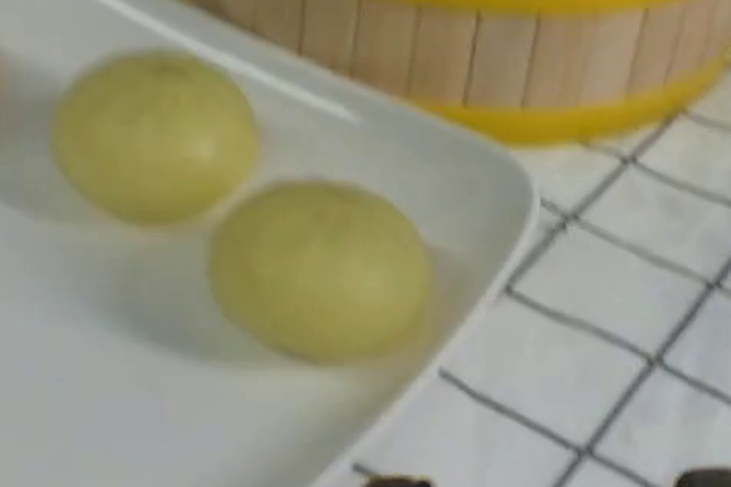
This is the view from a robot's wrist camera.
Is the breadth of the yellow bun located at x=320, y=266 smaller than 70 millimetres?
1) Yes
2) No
1) Yes
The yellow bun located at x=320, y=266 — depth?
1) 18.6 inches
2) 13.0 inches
2) 13.0 inches
